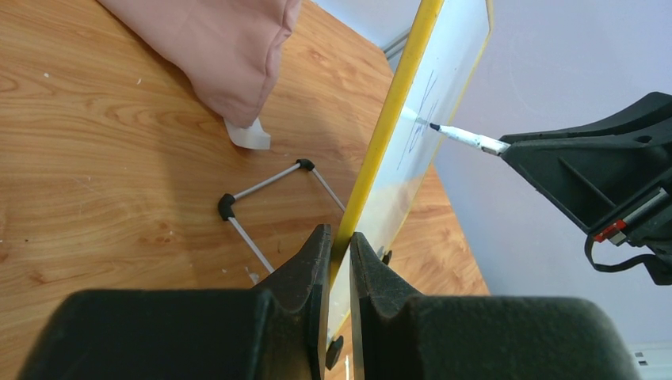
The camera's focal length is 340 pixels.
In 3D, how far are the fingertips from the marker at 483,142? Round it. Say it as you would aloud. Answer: Thirteen centimetres.
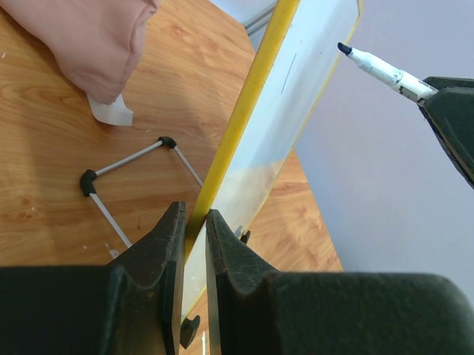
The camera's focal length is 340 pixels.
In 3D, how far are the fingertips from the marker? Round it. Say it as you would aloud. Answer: Twelve centimetres.
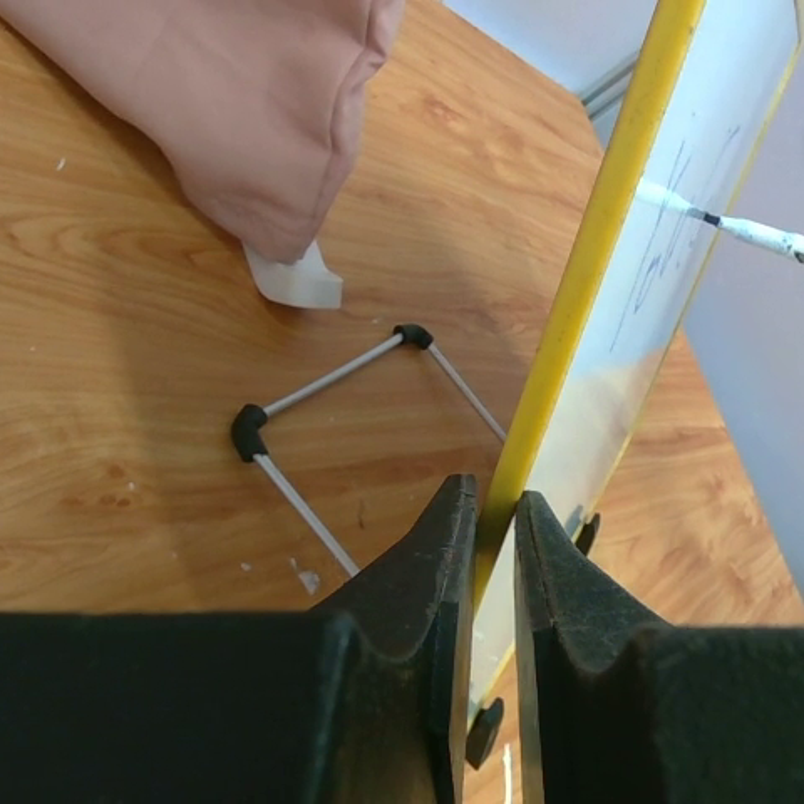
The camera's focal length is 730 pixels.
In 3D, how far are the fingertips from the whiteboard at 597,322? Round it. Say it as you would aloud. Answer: Four centimetres.
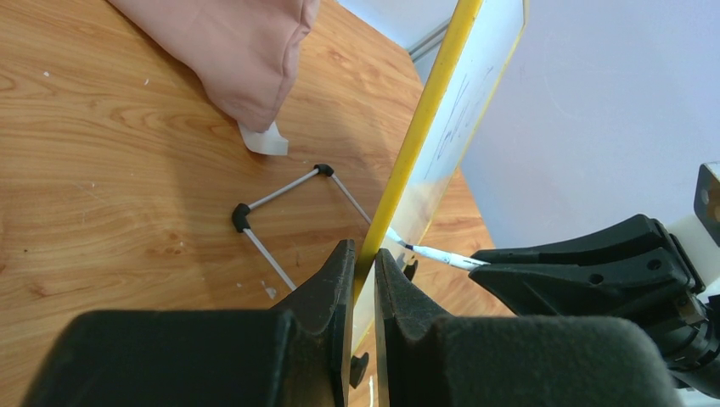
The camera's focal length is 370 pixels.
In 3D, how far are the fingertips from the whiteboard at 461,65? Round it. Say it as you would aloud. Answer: Eight centimetres.
